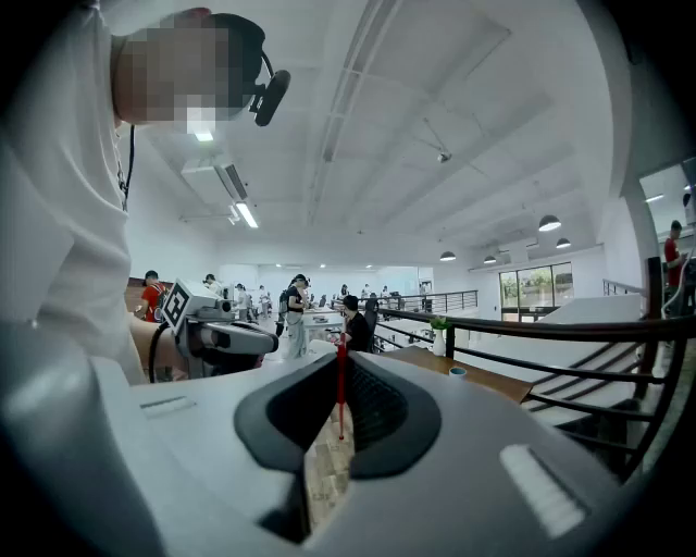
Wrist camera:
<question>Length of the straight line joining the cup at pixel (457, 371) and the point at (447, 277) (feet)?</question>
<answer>24.3 ft.</answer>
